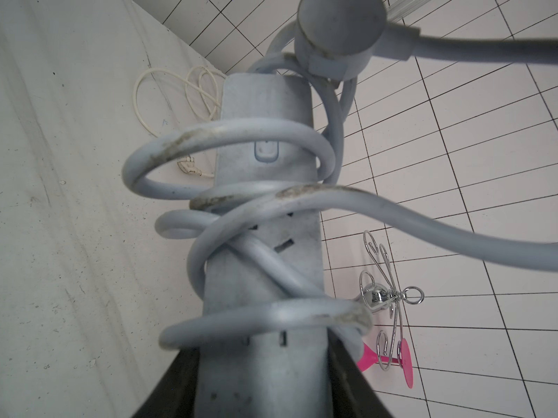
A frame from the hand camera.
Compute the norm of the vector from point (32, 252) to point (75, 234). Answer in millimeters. About 48 millimeters
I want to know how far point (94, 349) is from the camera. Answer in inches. About 11.7 inches
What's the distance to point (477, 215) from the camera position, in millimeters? About 514 millimeters
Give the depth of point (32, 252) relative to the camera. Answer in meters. About 0.266 meters
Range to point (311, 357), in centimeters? About 8.1 centimeters
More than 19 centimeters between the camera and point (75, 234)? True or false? True
